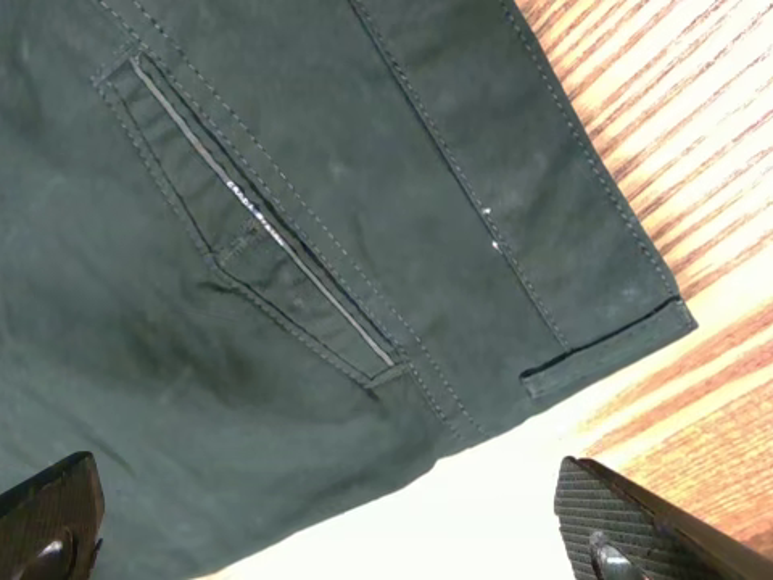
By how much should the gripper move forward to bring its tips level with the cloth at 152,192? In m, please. About 0.102 metres.
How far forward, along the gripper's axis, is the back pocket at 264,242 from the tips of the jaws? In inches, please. About 3.8 inches.
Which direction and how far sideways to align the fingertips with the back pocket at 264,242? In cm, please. 2.6 centimetres left.
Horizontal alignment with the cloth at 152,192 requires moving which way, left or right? Left.
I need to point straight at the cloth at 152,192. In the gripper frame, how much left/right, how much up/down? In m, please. 0.064 metres left, 0.027 metres up.
